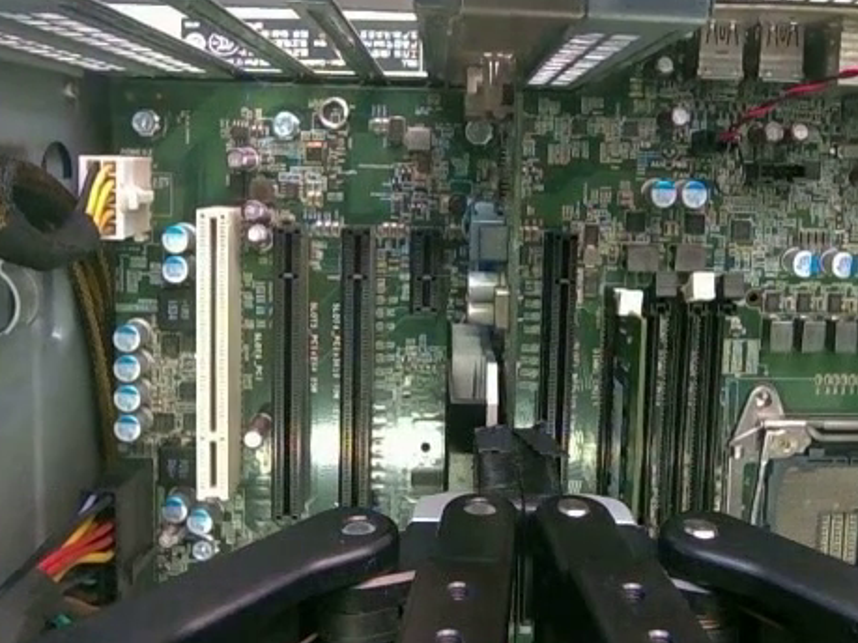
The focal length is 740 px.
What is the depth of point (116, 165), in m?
0.20
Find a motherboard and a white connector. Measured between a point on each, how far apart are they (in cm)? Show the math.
Motherboard: pixel (731, 303), depth ≈ 21.9 cm
White connector: pixel (215, 262), depth ≈ 21.4 cm
Gap across the image ≈ 15.2 cm
Depth gap = 21.9 - 21.4 = 0.5 cm
Total distance = sqrt(gap across the image^2 + depth gap^2) = sqrt(15.2^2 + 0.5^2) = 15.2 cm
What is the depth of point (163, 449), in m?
0.22
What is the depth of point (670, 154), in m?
0.23
